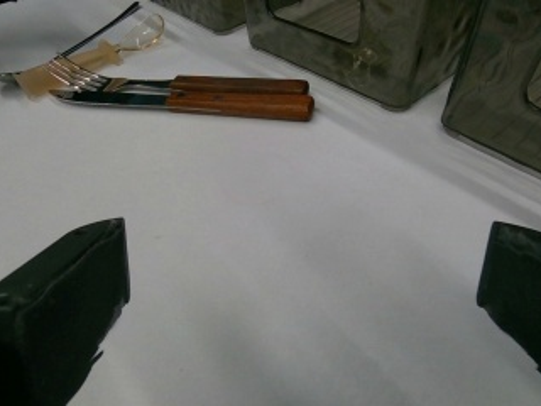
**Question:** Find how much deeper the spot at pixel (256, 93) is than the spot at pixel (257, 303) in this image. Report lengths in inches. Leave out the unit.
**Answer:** 3.3

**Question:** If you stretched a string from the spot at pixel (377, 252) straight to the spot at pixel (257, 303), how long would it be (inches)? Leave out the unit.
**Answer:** 2.2

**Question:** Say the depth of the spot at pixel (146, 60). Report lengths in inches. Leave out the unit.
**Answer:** 12.0

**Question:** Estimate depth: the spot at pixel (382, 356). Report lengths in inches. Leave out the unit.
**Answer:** 5.2

